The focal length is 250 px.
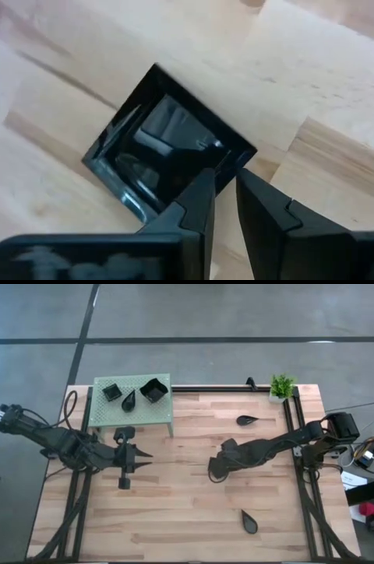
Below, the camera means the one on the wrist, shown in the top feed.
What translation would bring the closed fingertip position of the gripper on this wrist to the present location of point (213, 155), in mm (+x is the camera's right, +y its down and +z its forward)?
(-6, -10, 20)

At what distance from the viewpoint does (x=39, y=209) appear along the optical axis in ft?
0.522

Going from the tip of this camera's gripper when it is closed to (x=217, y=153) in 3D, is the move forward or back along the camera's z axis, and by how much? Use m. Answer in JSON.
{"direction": "forward", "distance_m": 0.019}

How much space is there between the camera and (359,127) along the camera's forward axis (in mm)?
107

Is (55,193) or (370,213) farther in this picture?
(55,193)

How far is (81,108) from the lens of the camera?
0.487 feet

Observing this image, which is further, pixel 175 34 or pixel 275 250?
pixel 175 34

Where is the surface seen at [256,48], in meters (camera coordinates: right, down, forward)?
(0.033, -0.044, 0.119)

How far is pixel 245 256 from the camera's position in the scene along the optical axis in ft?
0.408

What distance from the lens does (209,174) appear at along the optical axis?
99 mm

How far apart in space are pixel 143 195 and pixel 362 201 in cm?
10.8

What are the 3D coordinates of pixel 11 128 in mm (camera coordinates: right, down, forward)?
(-108, -7, 163)

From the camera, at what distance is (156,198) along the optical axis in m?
0.138

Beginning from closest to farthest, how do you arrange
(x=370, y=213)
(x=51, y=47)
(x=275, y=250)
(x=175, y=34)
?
1. (x=275, y=250)
2. (x=370, y=213)
3. (x=175, y=34)
4. (x=51, y=47)

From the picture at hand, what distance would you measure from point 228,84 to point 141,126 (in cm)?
5.1

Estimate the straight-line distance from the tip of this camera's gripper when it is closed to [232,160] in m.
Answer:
0.019

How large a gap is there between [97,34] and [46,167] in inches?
3.28

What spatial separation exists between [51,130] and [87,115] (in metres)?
0.026

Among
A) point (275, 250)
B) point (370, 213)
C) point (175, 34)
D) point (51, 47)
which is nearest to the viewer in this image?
point (275, 250)

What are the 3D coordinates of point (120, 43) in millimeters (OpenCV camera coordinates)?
(-36, -53, 140)

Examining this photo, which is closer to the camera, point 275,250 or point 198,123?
point 275,250

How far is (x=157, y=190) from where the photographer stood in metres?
0.138

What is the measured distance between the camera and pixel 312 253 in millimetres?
45

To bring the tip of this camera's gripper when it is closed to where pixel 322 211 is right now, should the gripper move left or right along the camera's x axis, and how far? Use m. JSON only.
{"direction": "right", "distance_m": 0.044}

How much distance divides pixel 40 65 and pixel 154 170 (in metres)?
0.094

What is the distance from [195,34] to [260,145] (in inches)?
2.53

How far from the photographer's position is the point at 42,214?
0.159m
